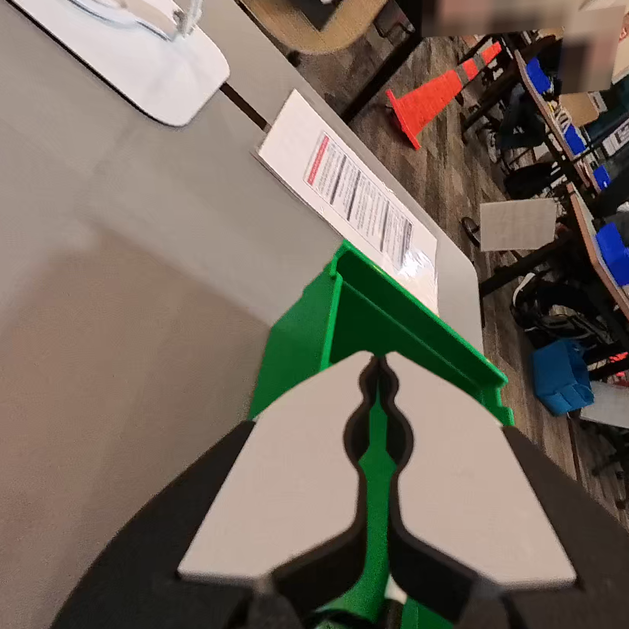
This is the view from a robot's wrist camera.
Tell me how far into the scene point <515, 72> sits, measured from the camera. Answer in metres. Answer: approx. 3.899 m
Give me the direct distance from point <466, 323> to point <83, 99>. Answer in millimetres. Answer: approx. 498 mm
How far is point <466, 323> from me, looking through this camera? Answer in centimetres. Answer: approx. 61.6 cm
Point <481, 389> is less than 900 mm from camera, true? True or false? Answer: true
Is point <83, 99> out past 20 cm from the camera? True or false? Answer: true
